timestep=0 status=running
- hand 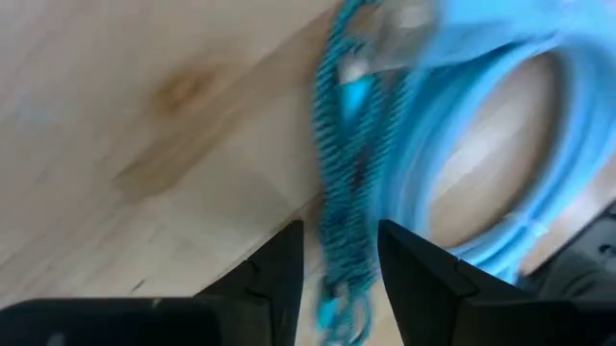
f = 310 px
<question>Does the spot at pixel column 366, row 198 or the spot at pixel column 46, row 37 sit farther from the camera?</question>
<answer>the spot at pixel column 366, row 198</answer>
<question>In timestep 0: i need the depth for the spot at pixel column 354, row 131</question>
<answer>9.6 cm</answer>
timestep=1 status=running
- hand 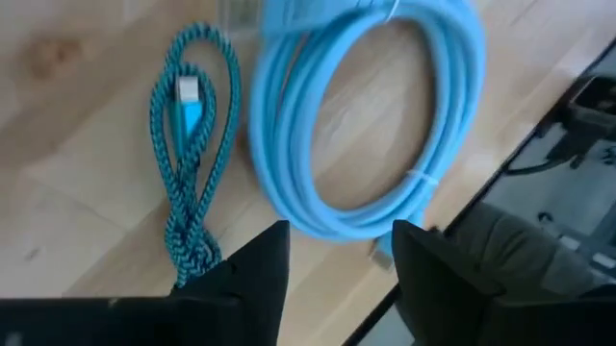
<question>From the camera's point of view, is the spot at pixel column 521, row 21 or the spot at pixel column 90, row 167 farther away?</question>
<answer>the spot at pixel column 521, row 21</answer>
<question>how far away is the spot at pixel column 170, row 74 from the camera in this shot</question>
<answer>9.7 cm</answer>
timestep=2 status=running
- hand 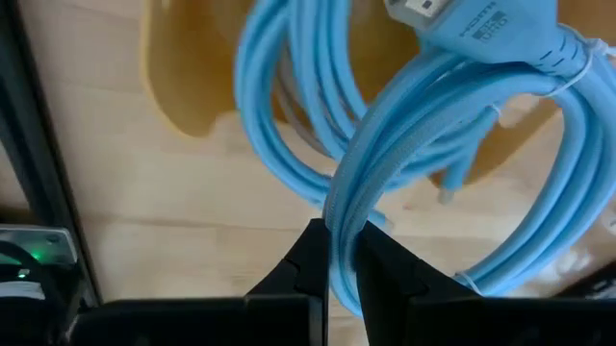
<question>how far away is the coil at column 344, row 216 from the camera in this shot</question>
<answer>9.6 cm</answer>
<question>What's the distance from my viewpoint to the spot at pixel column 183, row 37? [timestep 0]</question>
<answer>7.2 cm</answer>
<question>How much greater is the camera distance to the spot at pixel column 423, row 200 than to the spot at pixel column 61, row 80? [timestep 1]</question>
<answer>10.1 cm</answer>
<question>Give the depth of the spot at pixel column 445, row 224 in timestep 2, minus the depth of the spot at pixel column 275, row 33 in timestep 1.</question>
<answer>29.7 cm</answer>
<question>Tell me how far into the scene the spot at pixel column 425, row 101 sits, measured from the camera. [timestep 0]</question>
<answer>10.1 cm</answer>
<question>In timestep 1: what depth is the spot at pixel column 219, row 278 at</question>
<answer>6.6 cm</answer>
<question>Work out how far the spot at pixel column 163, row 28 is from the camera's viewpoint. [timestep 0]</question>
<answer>7.0 cm</answer>
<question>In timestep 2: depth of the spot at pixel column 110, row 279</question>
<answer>38.2 cm</answer>
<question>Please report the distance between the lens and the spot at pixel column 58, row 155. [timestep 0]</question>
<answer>7.2 cm</answer>
